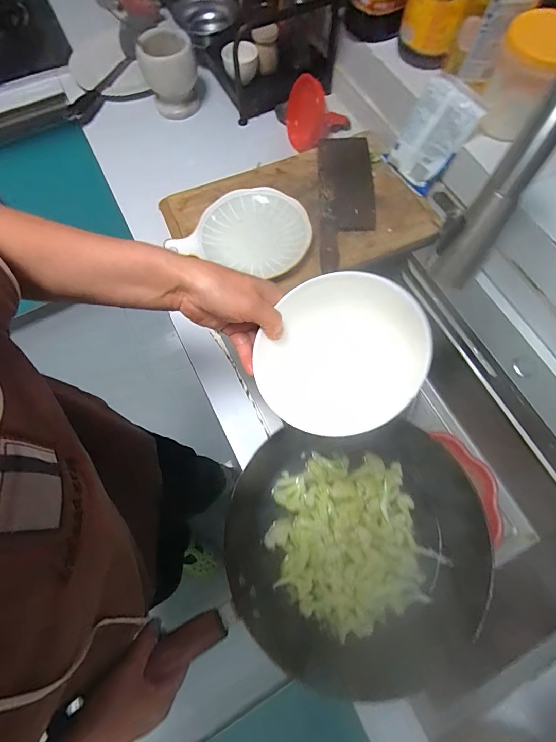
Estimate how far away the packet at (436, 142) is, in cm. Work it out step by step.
Edges: (467, 86), (398, 175)
Actual span ≈ 19.1 cm
Apparent span = sqrt((467 - 398)^2 + (175 - 86)^2) = 113 px
Focal length ≈ 350 px
Distance from the camera = focal length * actual span / apparent span = 350 * 19.1 / 113 = 59.2 cm
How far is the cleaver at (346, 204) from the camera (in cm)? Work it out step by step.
Edges: (333, 138), (337, 270)
Actual span ≈ 23.7 cm
Apparent span = sqrt((337 - 333)^2 + (270 - 138)^2) = 132 px
Distance from the camera = focal length * actual span / apparent span = 350 * 23.7 / 132 = 62.8 cm
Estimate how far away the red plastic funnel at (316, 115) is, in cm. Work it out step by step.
Edges: (295, 80), (326, 137)
Actual span ≈ 13.2 cm
Apparent span = sqrt((326 - 295)^2 + (137 - 80)^2) = 65 px
Distance from the camera = focal length * actual span / apparent span = 350 * 13.2 / 65 = 71.1 cm
